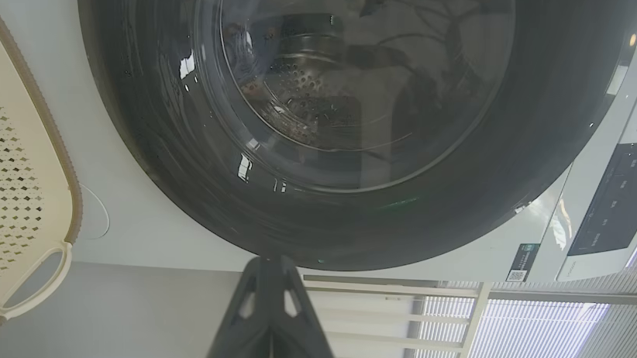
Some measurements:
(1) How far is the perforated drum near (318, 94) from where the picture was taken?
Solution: 400 millimetres
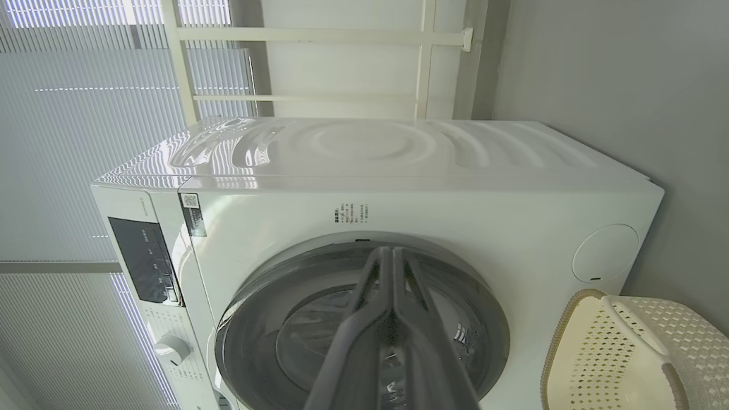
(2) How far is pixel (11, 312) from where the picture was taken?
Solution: 1660 millimetres
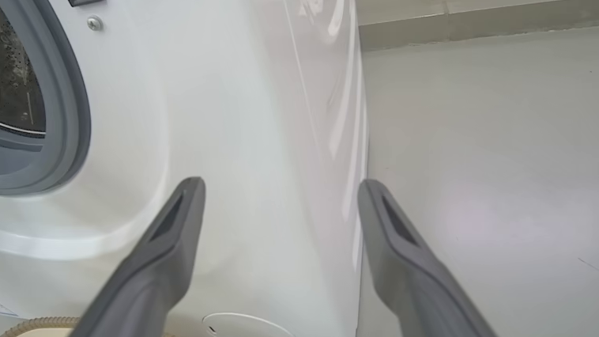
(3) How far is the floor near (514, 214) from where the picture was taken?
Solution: 547 millimetres
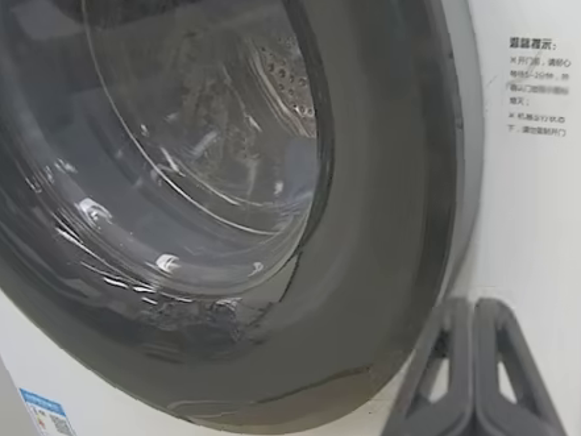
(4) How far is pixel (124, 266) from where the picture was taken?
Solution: 507 millimetres
